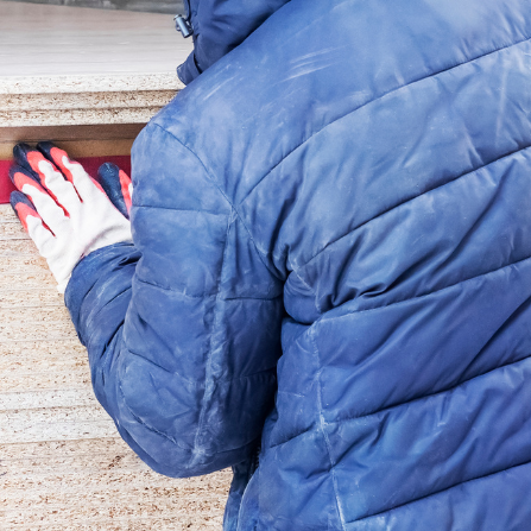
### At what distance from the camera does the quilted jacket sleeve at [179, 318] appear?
1.32 m

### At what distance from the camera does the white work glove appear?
1.62 m

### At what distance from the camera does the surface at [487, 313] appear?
1.31 m

